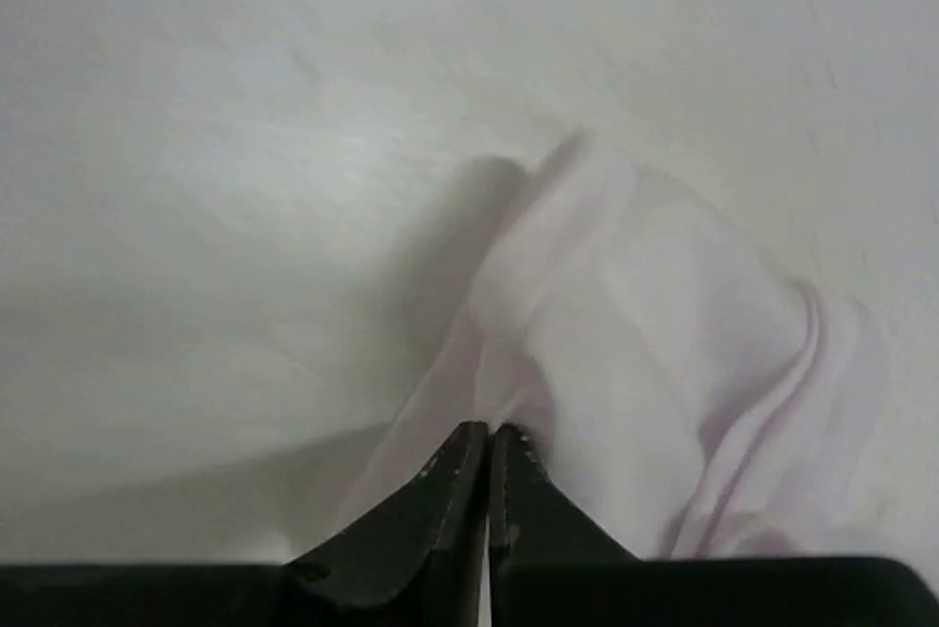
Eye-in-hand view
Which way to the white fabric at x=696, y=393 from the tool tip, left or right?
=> Right.
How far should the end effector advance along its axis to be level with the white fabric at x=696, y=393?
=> 3.8 cm.
